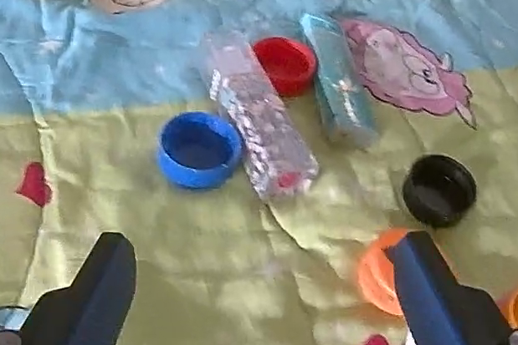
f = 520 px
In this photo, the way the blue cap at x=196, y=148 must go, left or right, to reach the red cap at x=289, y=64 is right.
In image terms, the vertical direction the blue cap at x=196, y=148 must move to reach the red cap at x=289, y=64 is up.
